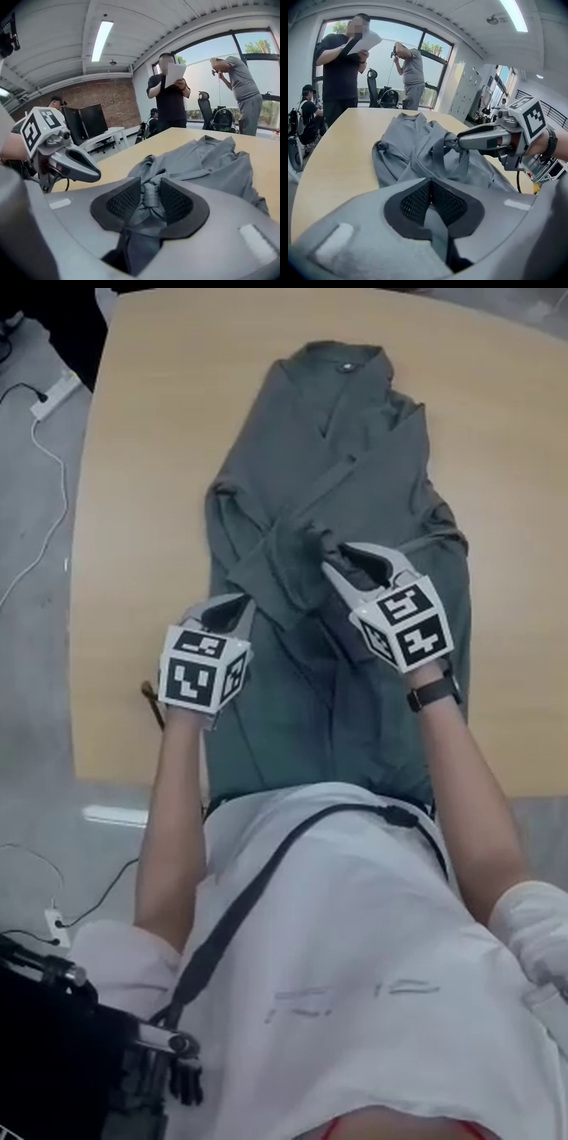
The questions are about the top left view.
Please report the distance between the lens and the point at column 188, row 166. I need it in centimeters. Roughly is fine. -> approx. 23 cm
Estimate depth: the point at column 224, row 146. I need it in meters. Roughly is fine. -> approx. 0.21 m
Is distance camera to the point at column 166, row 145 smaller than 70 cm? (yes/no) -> yes
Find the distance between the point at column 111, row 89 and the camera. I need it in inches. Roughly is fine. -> approx. 110 in
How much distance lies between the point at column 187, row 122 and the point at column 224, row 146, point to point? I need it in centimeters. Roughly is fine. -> approx. 227 cm
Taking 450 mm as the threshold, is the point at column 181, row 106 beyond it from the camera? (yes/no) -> yes
